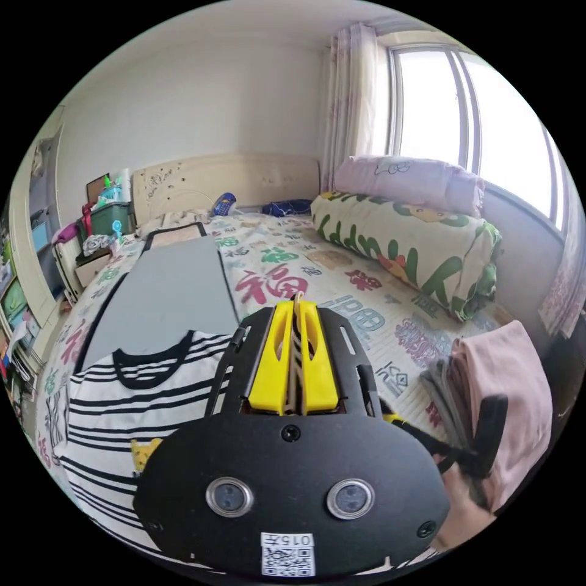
Is the point at (323, 246) further away from the camera than the point at (376, 257)? (yes/no)
Yes

Tell me whether the point at (152, 358) is closer to the camera than the point at (381, 229). (yes/no)
Yes

What is the depth value of the point at (203, 178)?
Roughly 165.8 cm

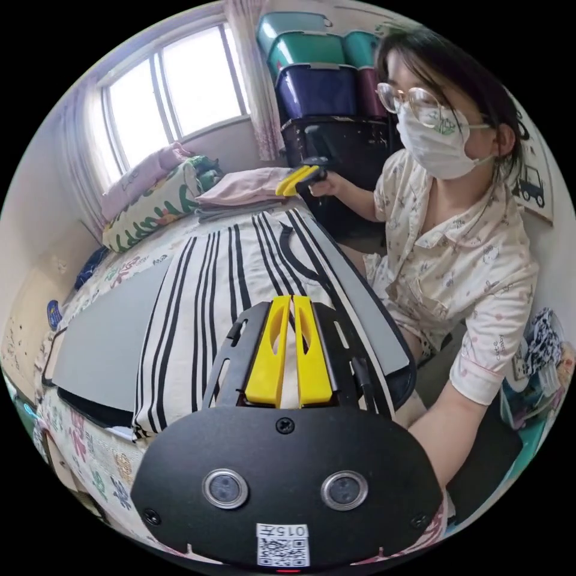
Is the point at (158, 282) further away from the camera than the point at (161, 400)? (yes/no)
Yes

Tell me whether the point at (224, 315) is closer to the camera than the point at (208, 266). (yes/no)
Yes

What is the depth value of the point at (209, 261)?
Roughly 51.9 cm

